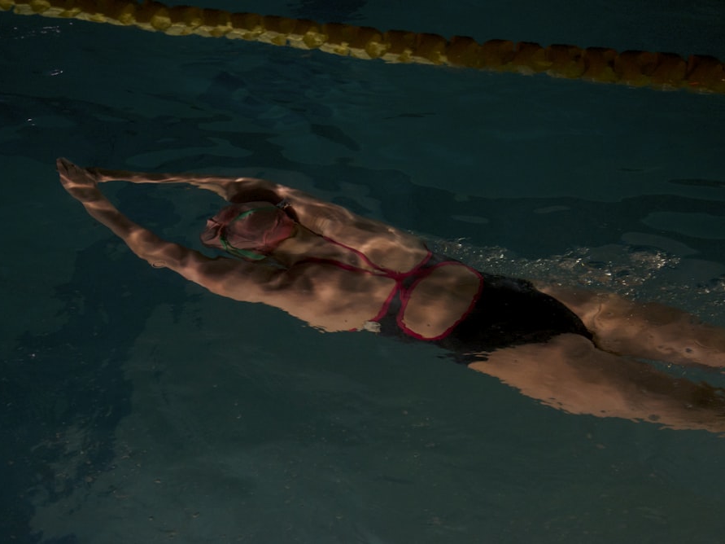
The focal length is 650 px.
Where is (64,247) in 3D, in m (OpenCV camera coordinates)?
(-1.79, -0.14, 3.90)

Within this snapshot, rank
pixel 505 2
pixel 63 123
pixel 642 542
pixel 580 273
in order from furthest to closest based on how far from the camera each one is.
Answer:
pixel 505 2
pixel 63 123
pixel 580 273
pixel 642 542

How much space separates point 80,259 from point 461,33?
3.49 meters

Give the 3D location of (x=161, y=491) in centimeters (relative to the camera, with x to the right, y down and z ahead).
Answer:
(-98, 107, 318)

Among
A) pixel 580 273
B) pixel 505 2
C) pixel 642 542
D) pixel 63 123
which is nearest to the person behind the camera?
pixel 642 542

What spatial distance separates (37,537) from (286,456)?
121cm

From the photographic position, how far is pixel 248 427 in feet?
11.0

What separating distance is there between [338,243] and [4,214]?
2.41 m

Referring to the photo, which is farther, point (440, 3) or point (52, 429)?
point (440, 3)

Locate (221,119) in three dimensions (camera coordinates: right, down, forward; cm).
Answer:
(-101, -109, 465)

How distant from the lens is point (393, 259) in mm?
2874

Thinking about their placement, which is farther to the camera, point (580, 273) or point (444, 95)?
point (444, 95)

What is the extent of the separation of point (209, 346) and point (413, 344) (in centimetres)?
117

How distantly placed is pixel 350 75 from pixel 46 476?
3423mm

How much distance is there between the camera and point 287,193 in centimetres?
321

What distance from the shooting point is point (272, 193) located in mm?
3191

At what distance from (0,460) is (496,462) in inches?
96.4

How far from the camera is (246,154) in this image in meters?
4.35

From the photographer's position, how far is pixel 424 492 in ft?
10.3

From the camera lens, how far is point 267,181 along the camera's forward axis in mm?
3247

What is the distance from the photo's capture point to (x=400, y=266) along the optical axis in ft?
9.33

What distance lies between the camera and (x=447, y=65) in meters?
4.81

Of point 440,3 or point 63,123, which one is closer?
point 63,123
